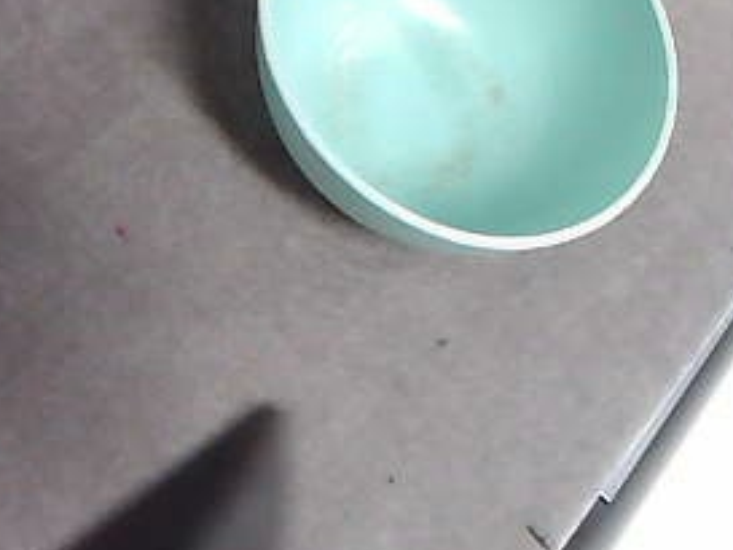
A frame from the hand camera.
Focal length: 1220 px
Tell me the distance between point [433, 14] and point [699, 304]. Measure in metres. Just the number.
0.125
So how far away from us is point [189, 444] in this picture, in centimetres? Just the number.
32.4
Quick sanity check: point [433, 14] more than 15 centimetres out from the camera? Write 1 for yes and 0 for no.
1
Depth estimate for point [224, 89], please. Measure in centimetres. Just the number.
35.2
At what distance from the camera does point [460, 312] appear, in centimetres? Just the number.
35.7
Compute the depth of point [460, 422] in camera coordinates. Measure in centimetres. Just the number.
34.8
